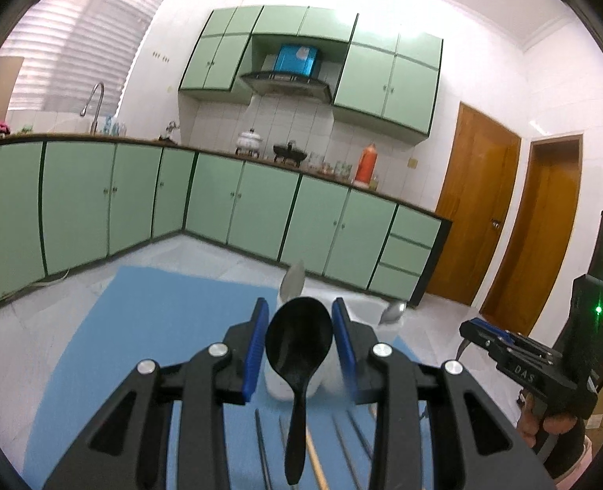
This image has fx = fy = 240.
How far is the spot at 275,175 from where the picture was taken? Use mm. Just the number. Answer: 1777
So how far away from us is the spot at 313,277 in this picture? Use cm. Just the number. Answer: 191.7
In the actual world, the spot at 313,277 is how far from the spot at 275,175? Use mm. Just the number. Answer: 855
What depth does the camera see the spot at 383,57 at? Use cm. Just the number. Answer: 145.9
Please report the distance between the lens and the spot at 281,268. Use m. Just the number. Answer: 1.959
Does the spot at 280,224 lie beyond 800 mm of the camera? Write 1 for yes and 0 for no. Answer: 1
